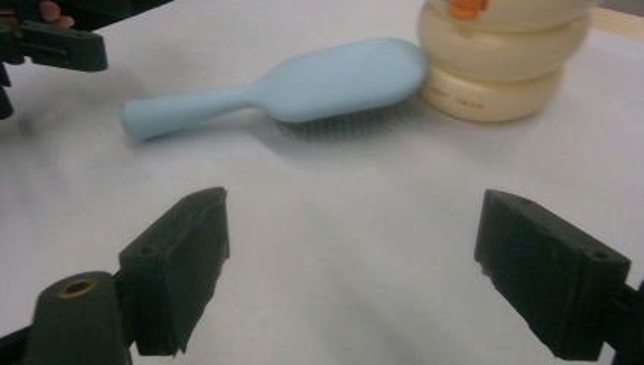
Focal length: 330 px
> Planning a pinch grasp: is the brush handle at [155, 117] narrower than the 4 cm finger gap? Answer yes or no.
Yes.
